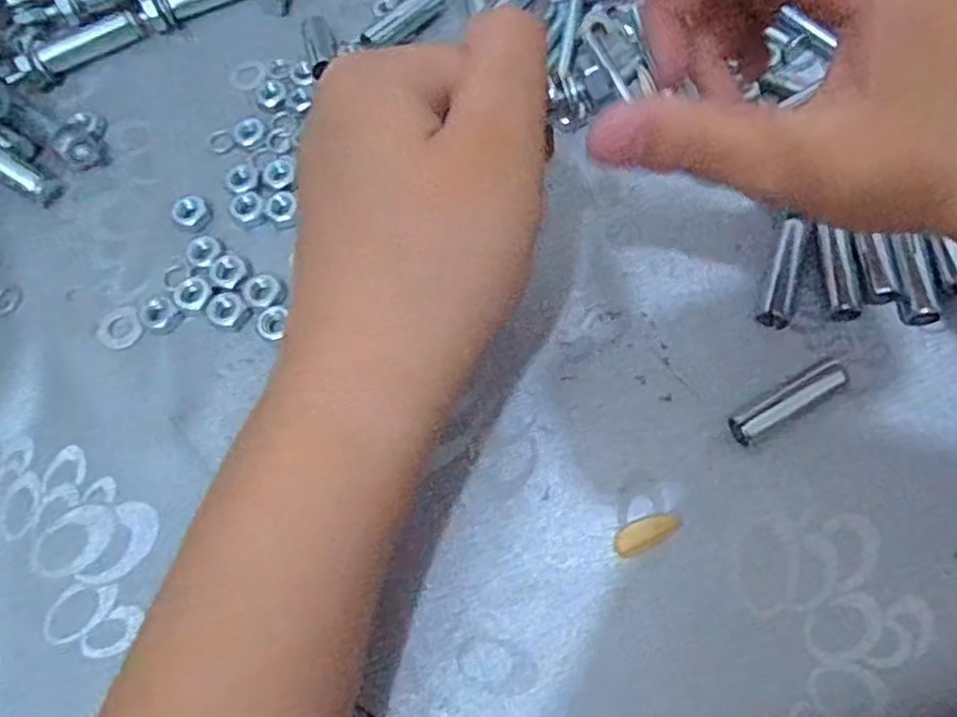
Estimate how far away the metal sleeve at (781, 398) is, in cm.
23.3
